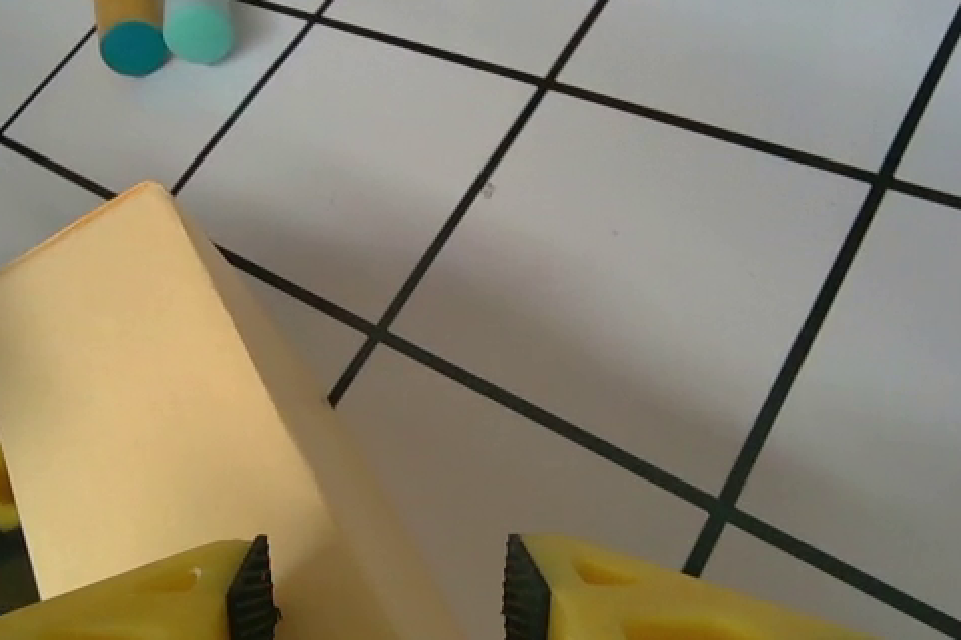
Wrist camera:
the depth at the wooden handle at column 127, row 7? [mm] -> 305 millimetres
Which way must you shift to be aligned with the wooden handle at column 127, row 7: left or right? -> left
